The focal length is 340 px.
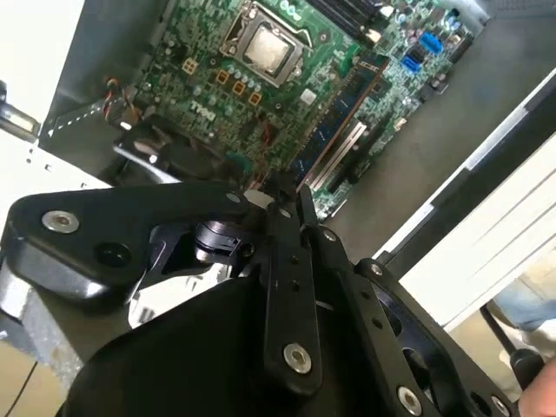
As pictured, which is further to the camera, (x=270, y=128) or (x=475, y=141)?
(x=270, y=128)

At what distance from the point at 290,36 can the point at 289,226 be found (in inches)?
10.16

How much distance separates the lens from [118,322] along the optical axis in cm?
6.6

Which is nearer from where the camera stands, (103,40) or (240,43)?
(103,40)

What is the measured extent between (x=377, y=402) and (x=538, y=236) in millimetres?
236

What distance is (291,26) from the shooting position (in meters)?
0.314

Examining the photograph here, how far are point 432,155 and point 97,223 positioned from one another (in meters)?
0.286

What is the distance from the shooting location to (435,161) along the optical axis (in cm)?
28.7

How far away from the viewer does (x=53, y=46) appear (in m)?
0.191

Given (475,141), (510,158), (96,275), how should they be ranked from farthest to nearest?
(475,141) → (510,158) → (96,275)

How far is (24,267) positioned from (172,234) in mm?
35

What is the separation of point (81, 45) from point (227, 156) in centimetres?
14.8

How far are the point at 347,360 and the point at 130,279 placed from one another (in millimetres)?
49

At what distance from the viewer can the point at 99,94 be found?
272mm

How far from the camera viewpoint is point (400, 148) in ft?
1.132

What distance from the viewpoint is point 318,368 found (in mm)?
64

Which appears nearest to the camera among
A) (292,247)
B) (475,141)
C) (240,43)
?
(292,247)

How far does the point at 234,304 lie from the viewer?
7.7 centimetres

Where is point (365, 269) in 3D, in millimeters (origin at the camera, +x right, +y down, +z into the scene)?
(29, 20, 113)

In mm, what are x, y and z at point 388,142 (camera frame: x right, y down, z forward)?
(121, -71, 371)

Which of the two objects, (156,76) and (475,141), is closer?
(475,141)

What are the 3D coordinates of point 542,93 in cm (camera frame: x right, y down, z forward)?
(15.4, -6.6, 19.7)

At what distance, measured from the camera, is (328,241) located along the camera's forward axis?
123 mm
